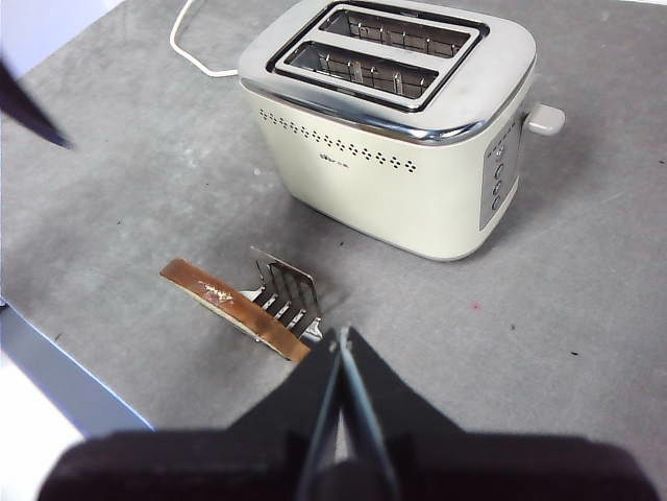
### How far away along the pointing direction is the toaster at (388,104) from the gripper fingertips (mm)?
269 millimeters

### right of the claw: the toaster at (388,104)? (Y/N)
Y

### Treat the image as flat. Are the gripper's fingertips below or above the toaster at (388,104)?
below

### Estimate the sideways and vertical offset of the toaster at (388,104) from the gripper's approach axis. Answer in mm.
35 millimeters right and 45 millimeters up

